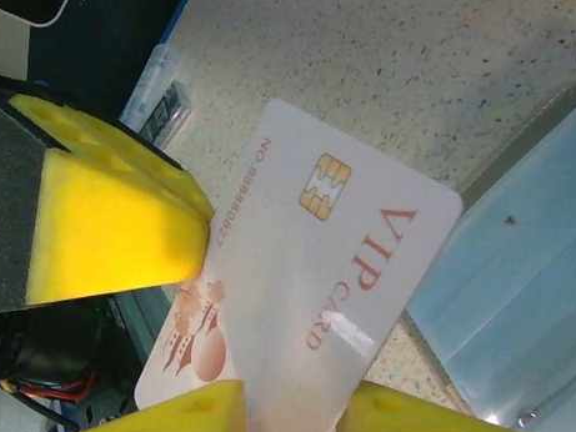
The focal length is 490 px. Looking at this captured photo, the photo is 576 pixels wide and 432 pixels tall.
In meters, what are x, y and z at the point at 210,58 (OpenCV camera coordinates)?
(-0.072, -0.146, 0.452)

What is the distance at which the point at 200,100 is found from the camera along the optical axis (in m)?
0.431

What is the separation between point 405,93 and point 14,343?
29.5cm

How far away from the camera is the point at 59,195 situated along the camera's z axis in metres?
0.102

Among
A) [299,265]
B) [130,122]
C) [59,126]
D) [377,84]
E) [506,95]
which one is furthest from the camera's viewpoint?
[130,122]

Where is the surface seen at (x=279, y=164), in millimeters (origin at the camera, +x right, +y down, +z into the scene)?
(-2, -11, 104)

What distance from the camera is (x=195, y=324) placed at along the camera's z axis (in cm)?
11.2

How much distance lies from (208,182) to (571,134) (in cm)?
25.3

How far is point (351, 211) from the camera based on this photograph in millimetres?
87

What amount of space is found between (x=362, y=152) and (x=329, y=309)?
0.094ft

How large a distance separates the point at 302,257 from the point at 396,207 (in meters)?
0.022

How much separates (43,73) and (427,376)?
580 millimetres

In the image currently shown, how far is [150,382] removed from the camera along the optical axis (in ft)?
0.394

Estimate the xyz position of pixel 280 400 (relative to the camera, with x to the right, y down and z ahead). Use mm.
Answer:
(-1, 34, 90)

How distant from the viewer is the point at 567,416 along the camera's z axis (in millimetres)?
136

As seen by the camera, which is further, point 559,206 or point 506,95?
point 506,95

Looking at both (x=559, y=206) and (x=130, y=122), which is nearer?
(x=559, y=206)

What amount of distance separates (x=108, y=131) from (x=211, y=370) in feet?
0.248

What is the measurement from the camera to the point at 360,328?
0.264ft

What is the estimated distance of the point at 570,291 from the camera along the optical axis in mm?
147

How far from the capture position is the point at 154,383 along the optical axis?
119 mm

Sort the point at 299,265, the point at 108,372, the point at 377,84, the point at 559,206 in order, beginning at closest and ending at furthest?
the point at 299,265
the point at 559,206
the point at 377,84
the point at 108,372
